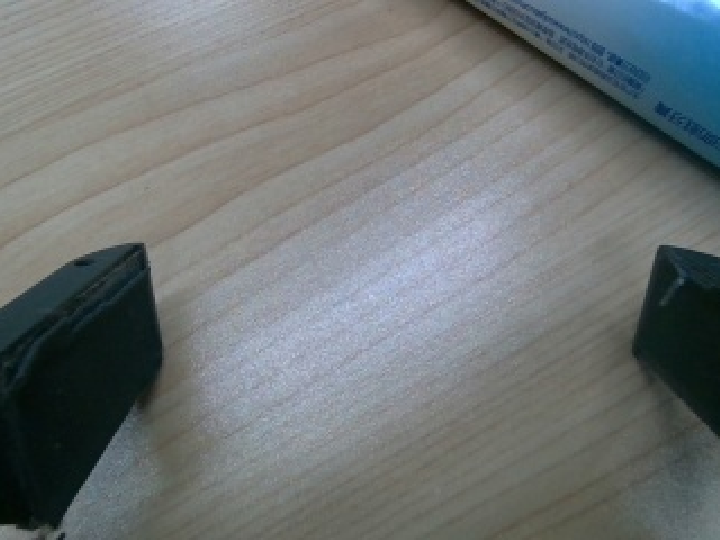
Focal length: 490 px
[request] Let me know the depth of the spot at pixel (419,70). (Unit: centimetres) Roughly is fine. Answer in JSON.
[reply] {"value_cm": 13}
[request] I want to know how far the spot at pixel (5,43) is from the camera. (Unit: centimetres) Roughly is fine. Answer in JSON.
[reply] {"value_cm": 13}
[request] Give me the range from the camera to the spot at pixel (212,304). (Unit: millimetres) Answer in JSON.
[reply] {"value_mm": 101}
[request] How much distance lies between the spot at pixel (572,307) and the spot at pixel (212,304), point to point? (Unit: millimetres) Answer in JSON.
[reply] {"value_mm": 75}
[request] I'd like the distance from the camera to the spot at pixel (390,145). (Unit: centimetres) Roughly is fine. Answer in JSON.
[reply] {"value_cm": 12}
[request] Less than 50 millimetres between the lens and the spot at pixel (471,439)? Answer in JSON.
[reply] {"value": false}
